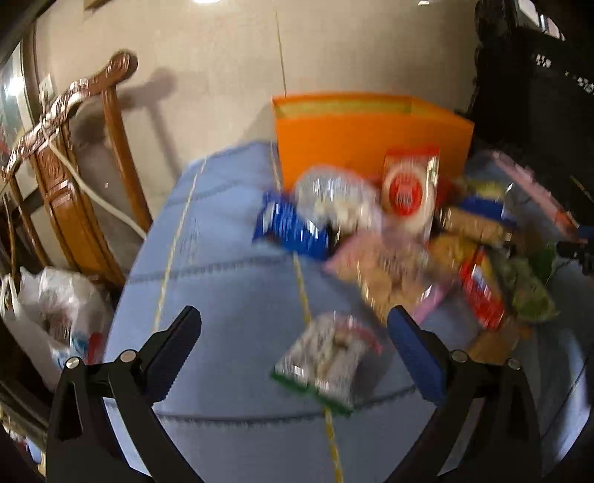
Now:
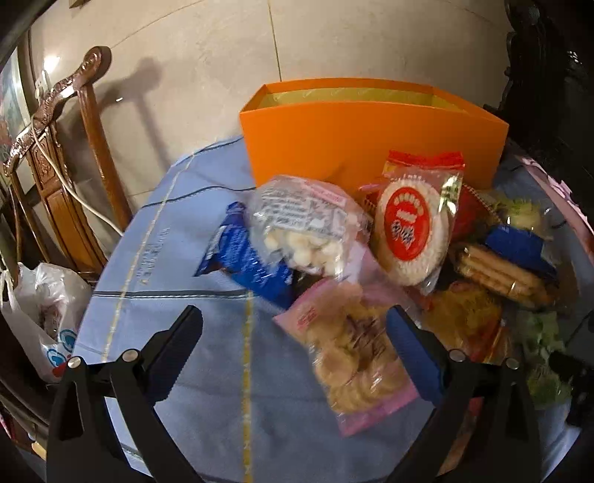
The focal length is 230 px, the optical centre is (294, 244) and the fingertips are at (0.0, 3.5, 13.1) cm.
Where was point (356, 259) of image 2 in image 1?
[377, 217]
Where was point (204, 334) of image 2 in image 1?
[262, 294]
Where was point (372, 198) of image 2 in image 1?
[376, 184]
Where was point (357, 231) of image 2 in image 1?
[375, 200]
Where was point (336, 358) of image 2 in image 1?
[377, 282]
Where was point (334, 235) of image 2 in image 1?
[364, 200]
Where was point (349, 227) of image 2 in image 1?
[369, 197]
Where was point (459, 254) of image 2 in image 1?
[443, 213]
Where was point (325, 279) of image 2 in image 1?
[358, 231]
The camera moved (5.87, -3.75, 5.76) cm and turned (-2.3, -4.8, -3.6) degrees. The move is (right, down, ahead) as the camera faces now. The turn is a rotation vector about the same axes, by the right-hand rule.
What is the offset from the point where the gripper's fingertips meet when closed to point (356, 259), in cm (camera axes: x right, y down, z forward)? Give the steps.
In image 1: (377, 217)
Lens distortion: too large to triangulate
Depth by eye: about 13.9 cm
Right of the camera: about 3.9 cm
Down from the camera: about 0.9 cm
From the fingertips = (right, down, depth) - fingertips = (3.9, 0.9, 13.9) - (0.0, 3.5, 13.1) = (3.9, -2.6, 0.8) cm
Between the fingers? no
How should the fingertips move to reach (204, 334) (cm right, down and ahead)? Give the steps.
In image 1: (262, 294)
Lens distortion: too large to triangulate
Depth by eye: about 16.9 cm
Right of the camera: about -7.5 cm
Down from the camera: about 7.4 cm
From the fingertips = (right, down, depth) - fingertips = (-7.5, 7.4, 16.9) - (0.0, 3.5, 13.1) = (-7.5, 3.9, 3.8) cm
Between the fingers? no
